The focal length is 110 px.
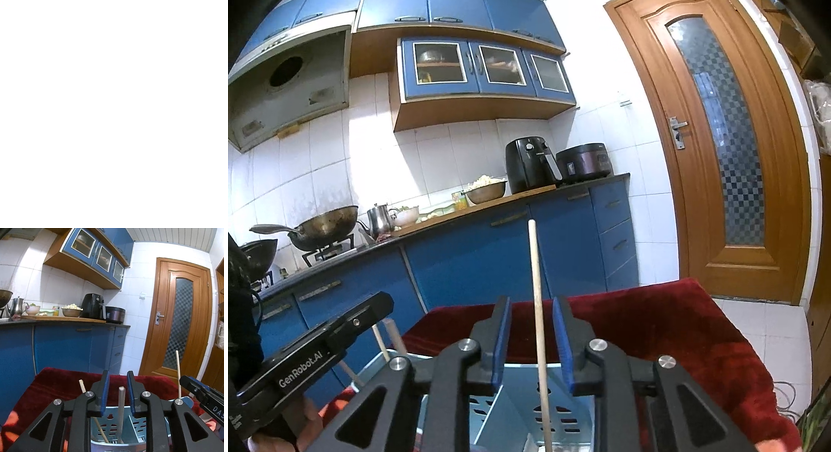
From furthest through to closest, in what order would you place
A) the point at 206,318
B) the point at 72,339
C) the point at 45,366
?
the point at 206,318
the point at 72,339
the point at 45,366

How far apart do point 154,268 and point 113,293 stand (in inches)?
29.57

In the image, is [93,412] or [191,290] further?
[191,290]

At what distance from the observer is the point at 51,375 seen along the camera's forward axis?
0.340 meters

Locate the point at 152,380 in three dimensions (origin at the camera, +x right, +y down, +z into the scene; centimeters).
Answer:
(17.4, 17.4, 41.2)

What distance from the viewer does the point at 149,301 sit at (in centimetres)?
132.0

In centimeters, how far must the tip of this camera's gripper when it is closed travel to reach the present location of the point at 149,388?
29.0

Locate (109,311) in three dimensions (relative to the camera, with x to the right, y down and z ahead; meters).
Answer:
(-0.029, -0.355, 1.303)

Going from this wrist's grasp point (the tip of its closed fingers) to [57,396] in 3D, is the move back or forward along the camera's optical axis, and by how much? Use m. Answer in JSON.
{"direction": "forward", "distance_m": 0.115}

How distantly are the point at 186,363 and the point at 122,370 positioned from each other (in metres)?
0.965

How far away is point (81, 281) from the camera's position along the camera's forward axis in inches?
46.15

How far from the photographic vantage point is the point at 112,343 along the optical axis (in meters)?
1.167

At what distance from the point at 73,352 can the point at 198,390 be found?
2.288 feet

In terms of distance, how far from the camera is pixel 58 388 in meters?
0.277

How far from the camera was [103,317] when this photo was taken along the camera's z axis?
1.078m

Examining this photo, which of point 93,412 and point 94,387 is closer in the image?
point 93,412

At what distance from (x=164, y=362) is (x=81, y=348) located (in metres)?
1.112

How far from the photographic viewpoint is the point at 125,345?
1.536 meters

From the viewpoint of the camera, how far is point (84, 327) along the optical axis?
726 millimetres

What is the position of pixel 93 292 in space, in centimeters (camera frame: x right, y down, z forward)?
(-27.0, -69.1, 142.3)

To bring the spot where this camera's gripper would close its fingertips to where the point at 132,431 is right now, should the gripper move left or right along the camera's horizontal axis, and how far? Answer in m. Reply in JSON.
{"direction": "right", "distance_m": 0.019}

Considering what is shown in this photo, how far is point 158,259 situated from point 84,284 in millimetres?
1151

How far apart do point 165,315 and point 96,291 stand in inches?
40.53

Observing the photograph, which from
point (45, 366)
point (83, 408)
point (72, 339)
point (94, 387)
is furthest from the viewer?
point (72, 339)

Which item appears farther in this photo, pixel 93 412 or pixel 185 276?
pixel 185 276

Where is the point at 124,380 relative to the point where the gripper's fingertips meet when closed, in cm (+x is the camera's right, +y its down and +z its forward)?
(3.9, 11.9, 27.1)

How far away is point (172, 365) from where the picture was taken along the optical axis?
4.108 ft
